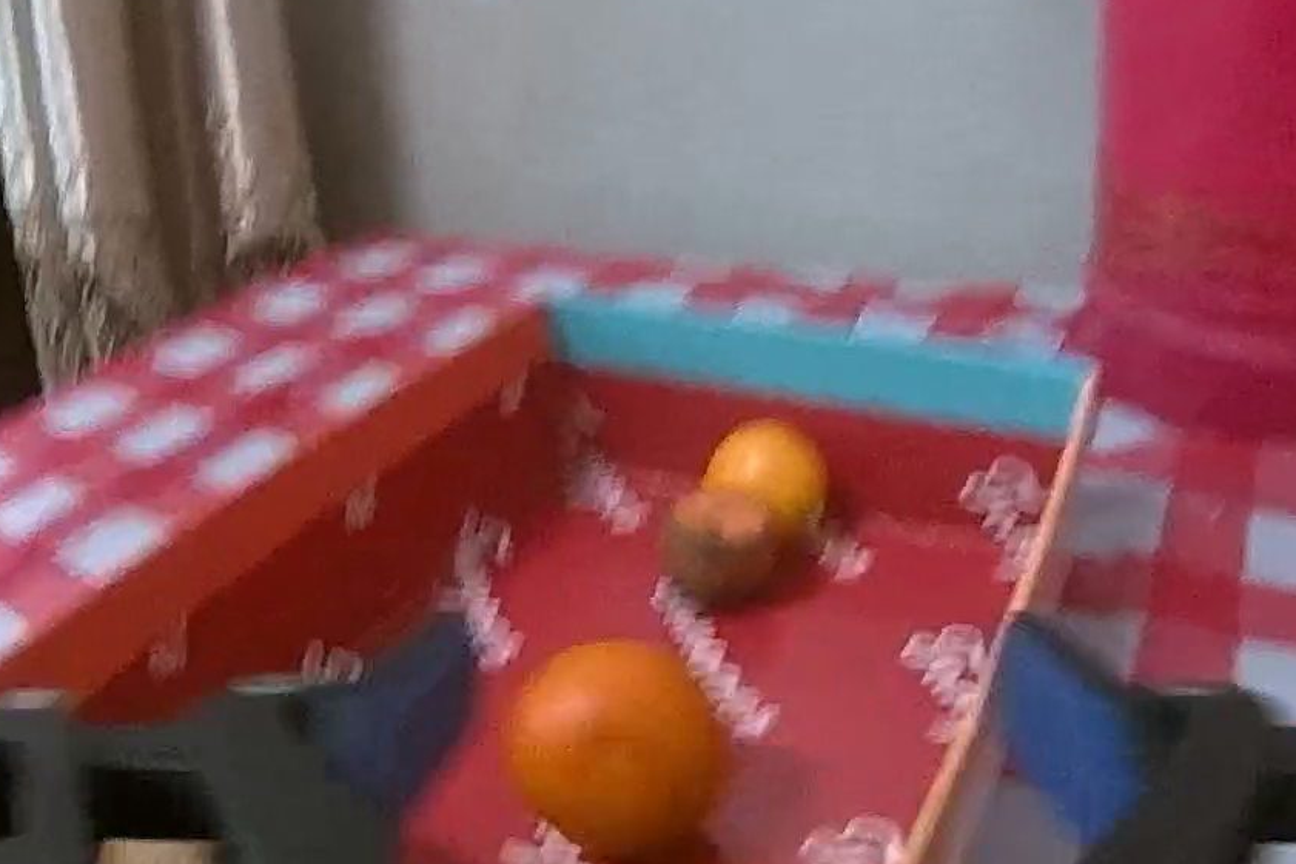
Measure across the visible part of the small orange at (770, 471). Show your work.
Physical size ≈ 3.4 cm
Opposite edges: (721, 441), (827, 507)
Size in the image = √((827 − 721)² + (507 − 441)²) = 125 px
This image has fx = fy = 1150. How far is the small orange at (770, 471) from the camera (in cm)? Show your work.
Depth = focal length × physical size / size in the image = 1150 × 3.4 / 125 = 31.3 cm
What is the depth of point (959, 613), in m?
0.29
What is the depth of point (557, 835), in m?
0.22
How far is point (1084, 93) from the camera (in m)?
0.49
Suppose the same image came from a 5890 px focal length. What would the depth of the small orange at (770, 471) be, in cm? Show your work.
Depth = focal length × physical size / size in the image = 5890 × 3.4 / 125 = 160.2 cm
